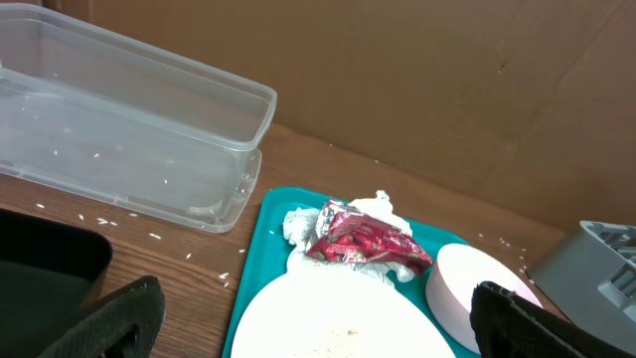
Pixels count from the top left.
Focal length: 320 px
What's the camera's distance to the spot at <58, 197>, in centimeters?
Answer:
Somewhere near 29.5 centimeters.
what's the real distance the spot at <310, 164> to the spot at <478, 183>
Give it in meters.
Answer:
Somewhere around 0.348 meters.
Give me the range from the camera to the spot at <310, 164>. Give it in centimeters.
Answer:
52.4 centimeters, roughly.
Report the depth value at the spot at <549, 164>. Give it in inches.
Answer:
Close to 23.7 inches.
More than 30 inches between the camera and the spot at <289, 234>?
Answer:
No
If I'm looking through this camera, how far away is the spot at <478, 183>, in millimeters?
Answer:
Its depth is about 635 millimeters.
